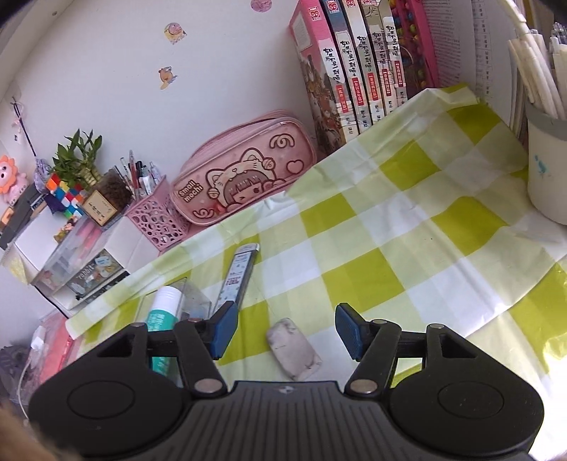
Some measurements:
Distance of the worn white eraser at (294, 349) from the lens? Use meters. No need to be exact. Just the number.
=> 0.18
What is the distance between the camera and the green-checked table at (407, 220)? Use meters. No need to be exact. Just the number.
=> 0.22
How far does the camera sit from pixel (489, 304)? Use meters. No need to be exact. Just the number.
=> 0.13
